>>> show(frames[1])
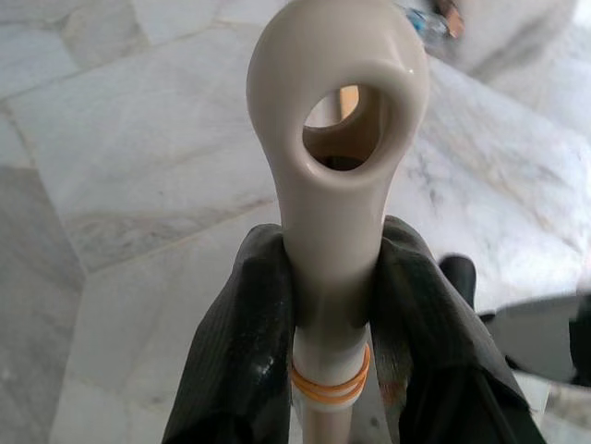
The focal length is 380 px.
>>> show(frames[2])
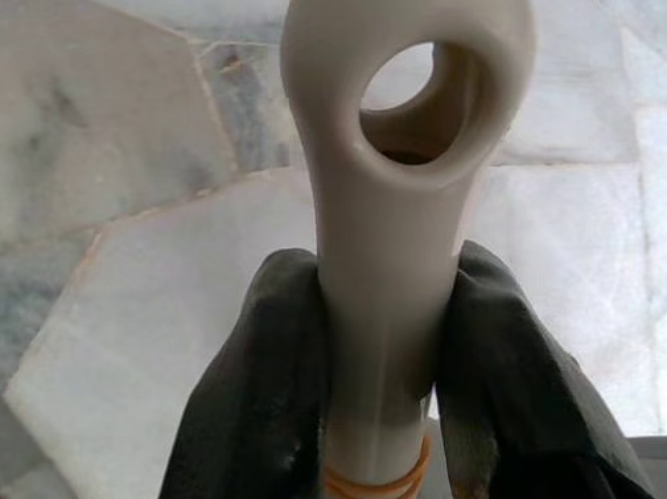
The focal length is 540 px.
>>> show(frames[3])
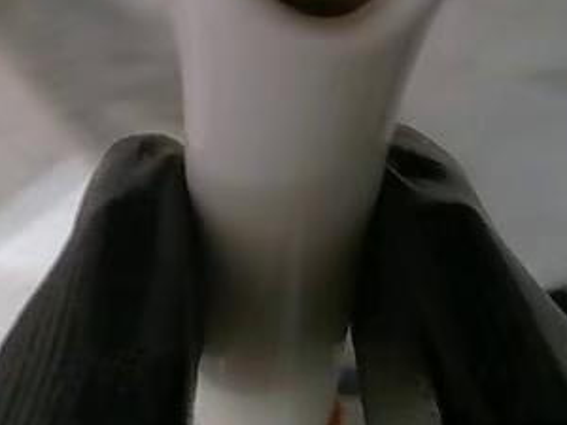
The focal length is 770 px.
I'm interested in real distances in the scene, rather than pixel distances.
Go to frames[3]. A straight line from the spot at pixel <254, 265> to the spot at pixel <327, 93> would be one inch long.
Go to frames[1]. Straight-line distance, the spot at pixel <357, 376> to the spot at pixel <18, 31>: thirty-seven inches.
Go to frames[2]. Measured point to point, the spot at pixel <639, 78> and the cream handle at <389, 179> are thirty-one inches apart.
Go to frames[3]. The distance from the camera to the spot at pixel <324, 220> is three inches.
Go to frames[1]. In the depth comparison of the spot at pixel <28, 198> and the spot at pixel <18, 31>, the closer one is the spot at pixel <28, 198>.
